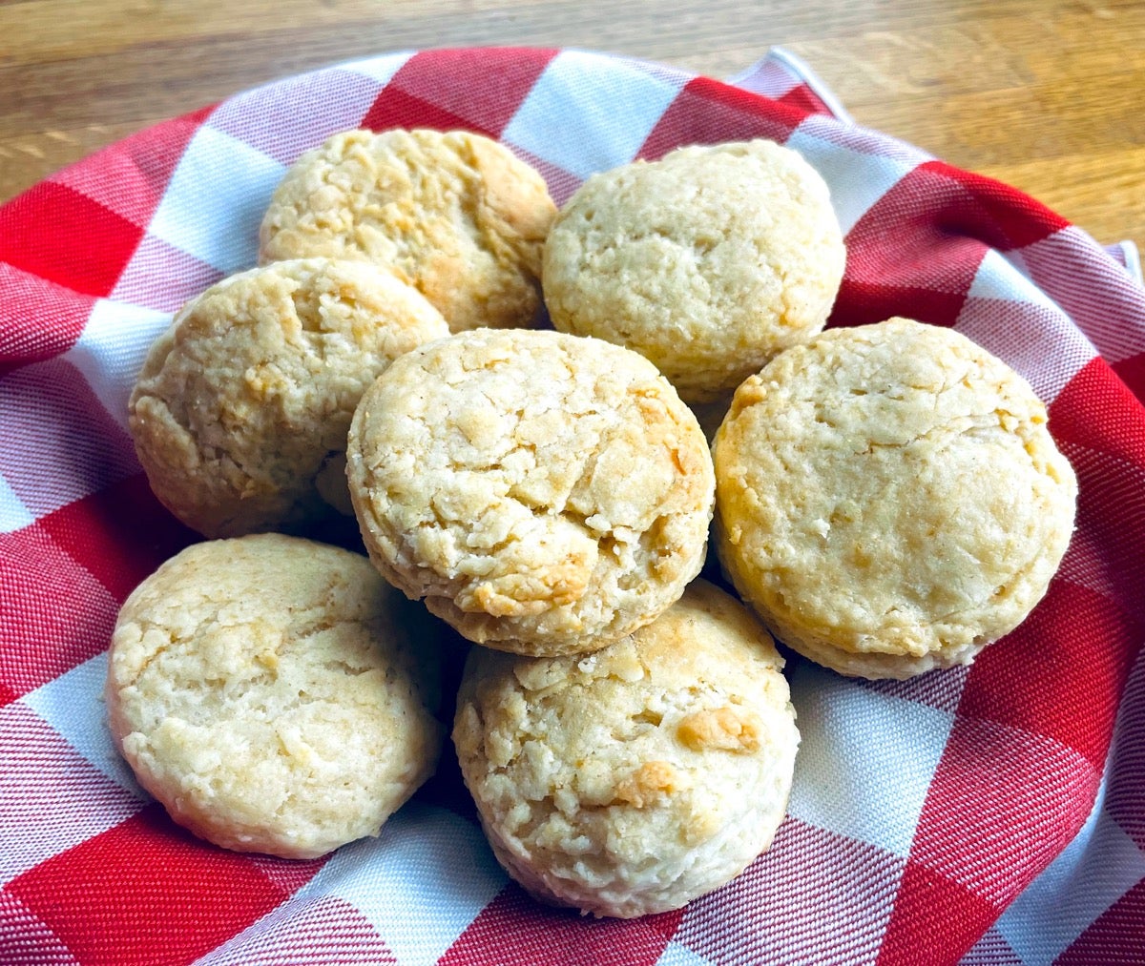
Determine whether the biscuit @ (x=532, y=486) is narrower than 4.9 cm.
No
What's the distance from my viewpoint to the biscuit @ (x=532, y=486)? (in centimeters) No need to be exact. Leave out the unit.
26
